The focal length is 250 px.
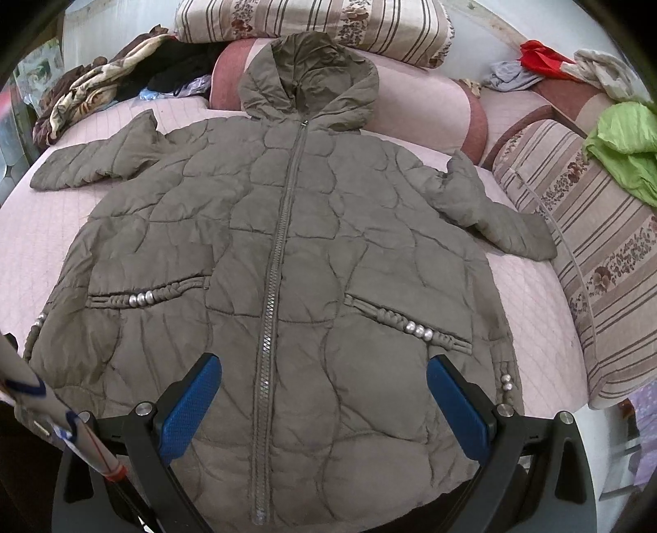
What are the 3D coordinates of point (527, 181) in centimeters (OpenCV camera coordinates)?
(56.3, -28.2, 48.5)

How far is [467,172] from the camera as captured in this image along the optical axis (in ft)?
1.120

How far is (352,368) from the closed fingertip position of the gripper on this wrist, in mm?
60

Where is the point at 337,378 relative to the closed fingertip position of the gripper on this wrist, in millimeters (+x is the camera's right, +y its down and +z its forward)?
(9, 33, 44)

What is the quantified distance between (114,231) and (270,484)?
0.283 metres

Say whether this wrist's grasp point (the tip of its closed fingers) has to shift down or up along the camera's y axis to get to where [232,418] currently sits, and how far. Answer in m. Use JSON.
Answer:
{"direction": "down", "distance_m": 0.055}

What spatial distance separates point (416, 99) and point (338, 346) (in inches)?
25.91

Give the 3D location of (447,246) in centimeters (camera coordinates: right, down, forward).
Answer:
(14.9, -4.3, 27.6)

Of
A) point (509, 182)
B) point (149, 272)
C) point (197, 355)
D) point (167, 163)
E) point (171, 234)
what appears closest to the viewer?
point (197, 355)

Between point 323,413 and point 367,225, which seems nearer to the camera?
point 323,413

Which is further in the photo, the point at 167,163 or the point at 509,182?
the point at 509,182

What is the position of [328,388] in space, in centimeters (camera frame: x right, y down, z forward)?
(0.3, 7.6, 16.9)

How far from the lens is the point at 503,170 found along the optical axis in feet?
1.846

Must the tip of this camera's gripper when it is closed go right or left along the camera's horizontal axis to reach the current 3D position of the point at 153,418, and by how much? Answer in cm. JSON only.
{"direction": "left", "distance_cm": 5.4}

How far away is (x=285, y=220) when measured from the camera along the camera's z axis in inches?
10.55

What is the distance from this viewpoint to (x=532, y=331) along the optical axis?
29.3 centimetres

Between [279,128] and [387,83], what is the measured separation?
1.129ft

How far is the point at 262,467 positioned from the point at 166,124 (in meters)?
0.626

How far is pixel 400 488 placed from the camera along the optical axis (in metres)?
0.136

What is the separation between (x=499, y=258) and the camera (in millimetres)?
377

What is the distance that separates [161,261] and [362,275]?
0.187 meters

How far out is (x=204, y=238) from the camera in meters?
0.219

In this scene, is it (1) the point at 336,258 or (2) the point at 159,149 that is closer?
(1) the point at 336,258

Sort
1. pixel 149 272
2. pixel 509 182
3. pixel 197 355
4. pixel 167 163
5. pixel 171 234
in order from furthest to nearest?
pixel 509 182 > pixel 167 163 > pixel 171 234 > pixel 149 272 > pixel 197 355

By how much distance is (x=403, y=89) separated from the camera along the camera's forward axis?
48.7 centimetres

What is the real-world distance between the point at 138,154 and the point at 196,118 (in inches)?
10.41

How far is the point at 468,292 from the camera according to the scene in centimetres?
24.9
